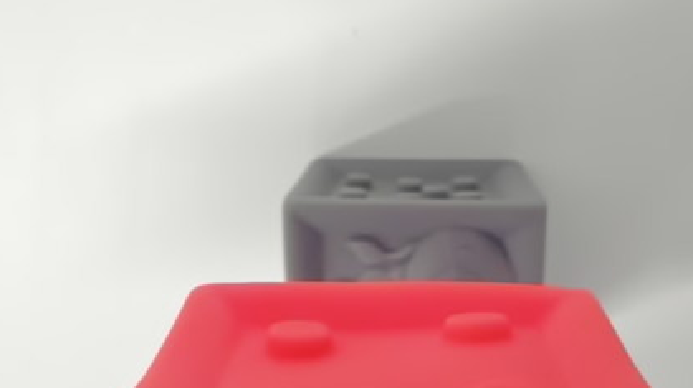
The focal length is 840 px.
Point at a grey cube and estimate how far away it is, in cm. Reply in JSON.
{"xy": [369, 218], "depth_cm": 17.1}
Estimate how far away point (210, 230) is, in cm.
22.3
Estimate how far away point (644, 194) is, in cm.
21.9
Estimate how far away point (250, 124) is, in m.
0.215
